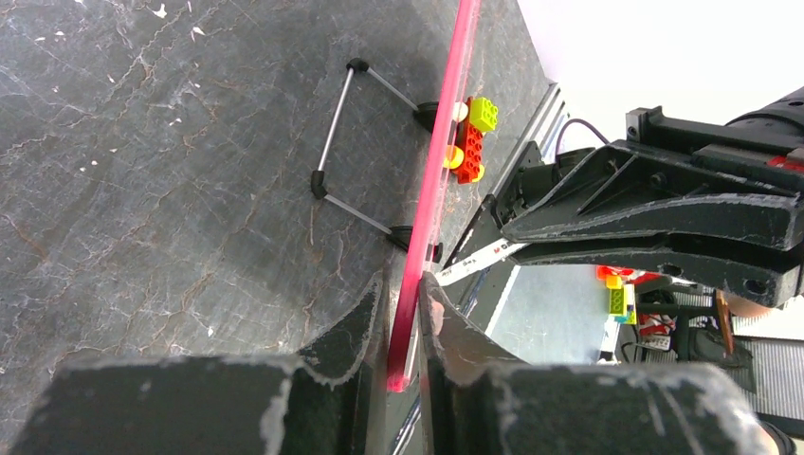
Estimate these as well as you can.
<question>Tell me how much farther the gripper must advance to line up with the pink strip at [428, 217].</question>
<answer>1.2 centimetres</answer>
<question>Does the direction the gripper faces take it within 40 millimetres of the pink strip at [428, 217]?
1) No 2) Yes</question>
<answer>2)</answer>
